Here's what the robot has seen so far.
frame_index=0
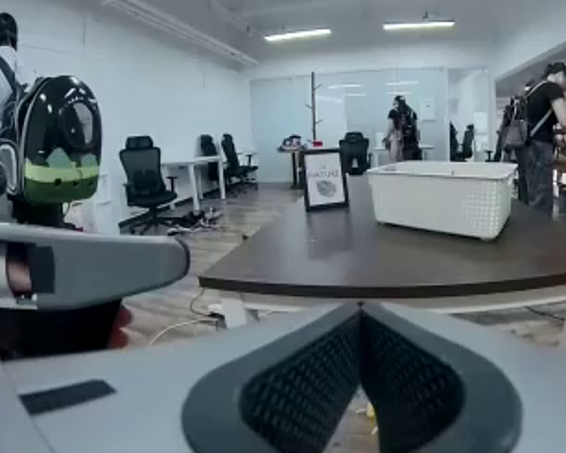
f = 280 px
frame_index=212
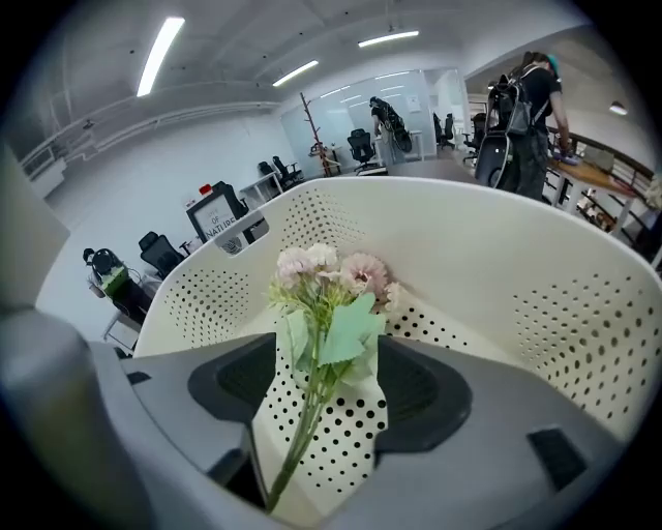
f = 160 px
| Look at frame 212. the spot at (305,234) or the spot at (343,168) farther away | the spot at (343,168) |
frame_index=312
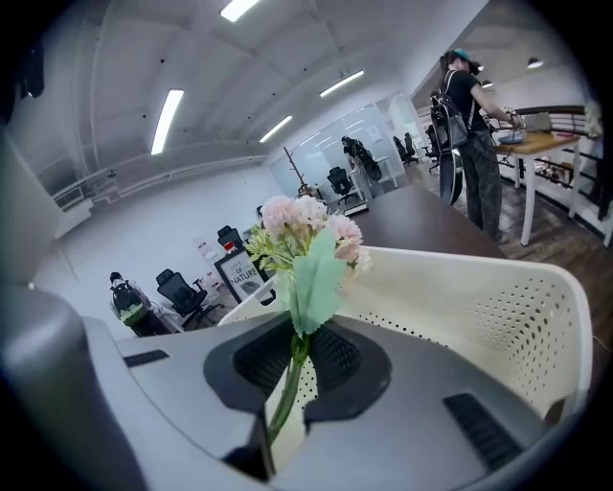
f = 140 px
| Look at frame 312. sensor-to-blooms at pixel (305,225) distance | 0.14 m |
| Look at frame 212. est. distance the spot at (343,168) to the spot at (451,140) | 3.19 m |
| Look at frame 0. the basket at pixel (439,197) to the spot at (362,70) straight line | 5.45 m |
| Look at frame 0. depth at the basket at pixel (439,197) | 0.55 m |
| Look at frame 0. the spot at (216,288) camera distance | 0.55 m |
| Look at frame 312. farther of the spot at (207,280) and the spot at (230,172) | the spot at (230,172) |
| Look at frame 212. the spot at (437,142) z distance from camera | 3.16 m |
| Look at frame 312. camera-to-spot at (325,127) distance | 3.89 m |
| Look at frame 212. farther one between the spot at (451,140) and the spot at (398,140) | the spot at (451,140) |
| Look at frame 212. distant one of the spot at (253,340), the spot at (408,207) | the spot at (408,207) |
